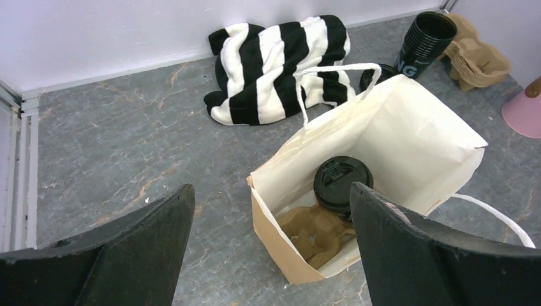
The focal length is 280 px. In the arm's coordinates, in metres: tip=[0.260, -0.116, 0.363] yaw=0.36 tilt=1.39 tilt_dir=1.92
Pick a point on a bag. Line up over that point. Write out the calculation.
Bag: at (393, 127)
Going straight down, the gripper lands at: (263, 268)
Gap right in the image ≈ 0.165 m
Gap up in the image ≈ 0.146 m
Image right, in the arm's axes = (cos(yaw), sin(yaw)) = (cos(0.36), sin(0.36)) = (0.936, 0.352)
Image up, in the arm's axes = (-sin(yaw), cos(yaw)) = (-0.352, 0.936)
Move = gap right × image right + gap up × image up = 0.165 × (0.936, 0.352) + 0.146 × (-0.352, 0.936) = (0.103, 0.195) m
Target = tip + move = (0.260, -0.116) + (0.103, 0.195) = (0.363, 0.079) m
Distance to move = √(0.103² + 0.195²) = 0.221 m
Lined up to begin with (within 0.02 m)? 0.221 ≥ 0.02, so no
